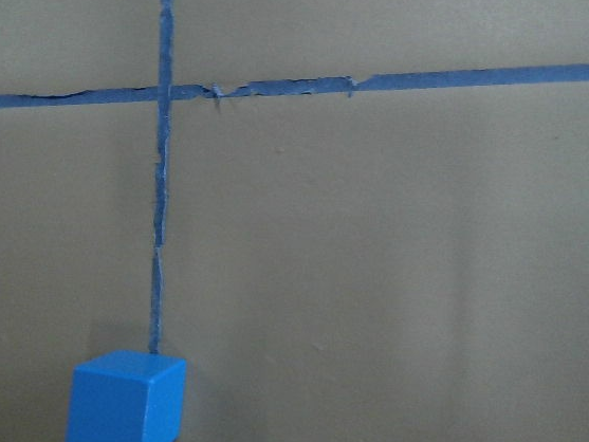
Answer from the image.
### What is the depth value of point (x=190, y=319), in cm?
32.1 centimetres

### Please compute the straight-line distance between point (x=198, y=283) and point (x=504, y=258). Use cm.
19.1 centimetres

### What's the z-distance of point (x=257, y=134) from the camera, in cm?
31.9 centimetres

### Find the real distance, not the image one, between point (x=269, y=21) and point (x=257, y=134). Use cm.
7.6 centimetres

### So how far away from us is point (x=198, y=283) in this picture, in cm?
32.2 centimetres

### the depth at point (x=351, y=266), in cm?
30.5 centimetres

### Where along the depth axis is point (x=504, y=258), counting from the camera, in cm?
29.1 centimetres

